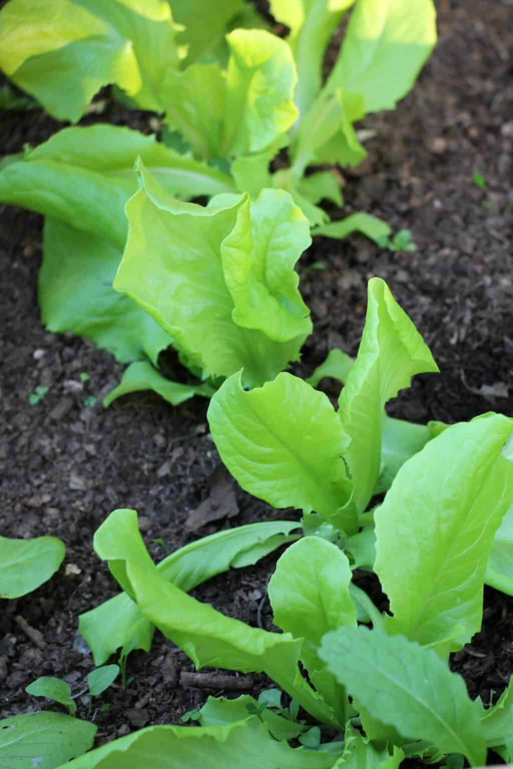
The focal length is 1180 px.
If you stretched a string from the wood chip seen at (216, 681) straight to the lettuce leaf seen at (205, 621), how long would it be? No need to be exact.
0.08 m.
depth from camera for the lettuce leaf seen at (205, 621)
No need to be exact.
0.43 m.
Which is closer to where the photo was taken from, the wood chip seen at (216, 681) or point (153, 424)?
The wood chip seen at (216, 681).
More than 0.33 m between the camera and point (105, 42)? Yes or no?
Yes.
